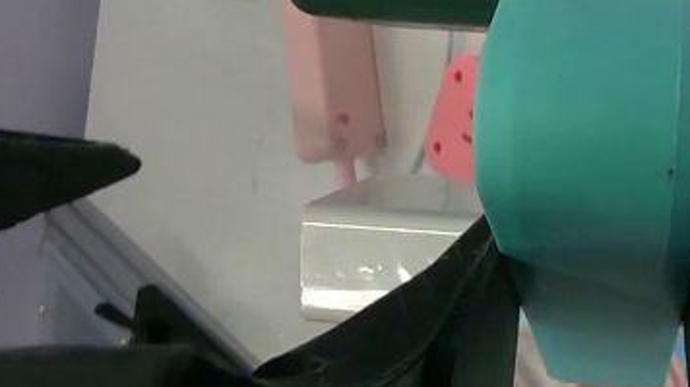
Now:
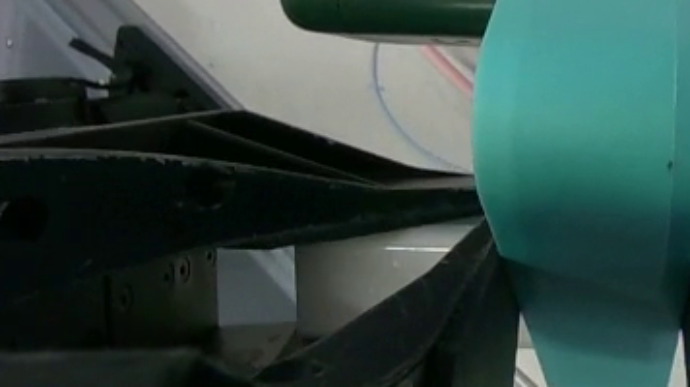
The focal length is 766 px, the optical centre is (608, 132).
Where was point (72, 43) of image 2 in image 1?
[98, 308]
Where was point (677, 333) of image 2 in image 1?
on the gripper
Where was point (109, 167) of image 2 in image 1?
moved
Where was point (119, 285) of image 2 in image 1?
out of view
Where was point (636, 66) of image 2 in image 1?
moved
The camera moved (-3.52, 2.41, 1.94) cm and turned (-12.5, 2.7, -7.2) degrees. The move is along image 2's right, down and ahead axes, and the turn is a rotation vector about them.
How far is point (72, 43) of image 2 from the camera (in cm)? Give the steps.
Same point in image 1: (98, 308)
Lens distortion: too large to triangulate
Depth ≈ 60.6 cm
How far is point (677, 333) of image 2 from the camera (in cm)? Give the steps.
Same point in image 1: it moves with the camera, so can't triangulate
Depth ≈ 14.2 cm
